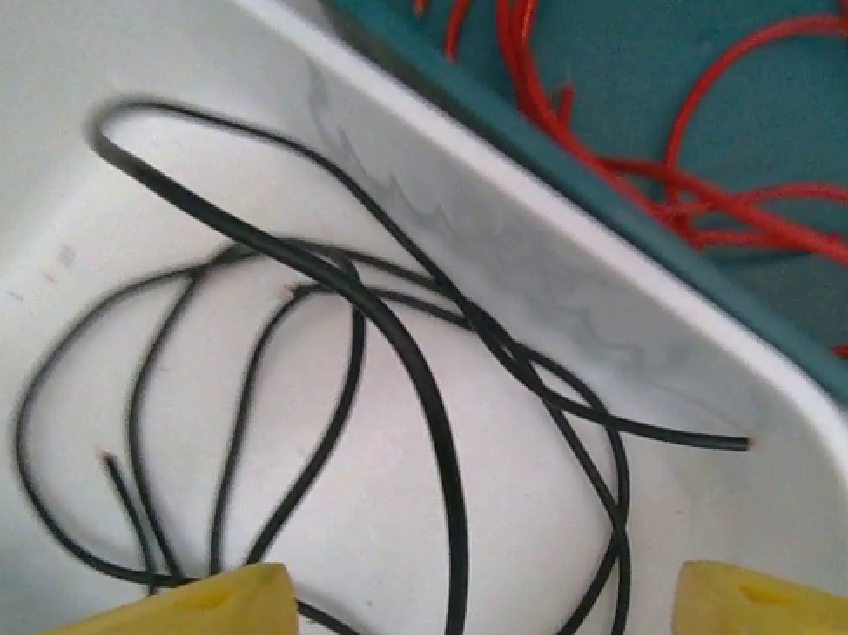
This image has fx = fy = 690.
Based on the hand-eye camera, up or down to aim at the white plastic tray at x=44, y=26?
Up.
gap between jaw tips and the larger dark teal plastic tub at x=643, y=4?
The fingertips are 184 millimeters from the larger dark teal plastic tub at x=643, y=4.
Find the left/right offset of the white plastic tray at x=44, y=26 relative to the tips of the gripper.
108 millimeters to the left.
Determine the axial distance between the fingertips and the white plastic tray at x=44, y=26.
115 millimeters in the pointing direction.
